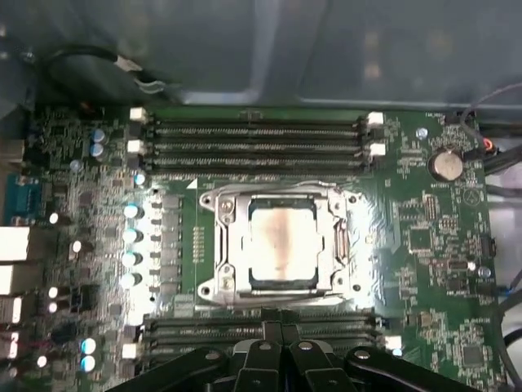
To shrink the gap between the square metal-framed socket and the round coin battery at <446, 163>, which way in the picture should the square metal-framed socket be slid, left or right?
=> right
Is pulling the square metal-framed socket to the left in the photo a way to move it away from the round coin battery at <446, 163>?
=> yes
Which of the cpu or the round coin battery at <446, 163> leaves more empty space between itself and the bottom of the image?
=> the round coin battery
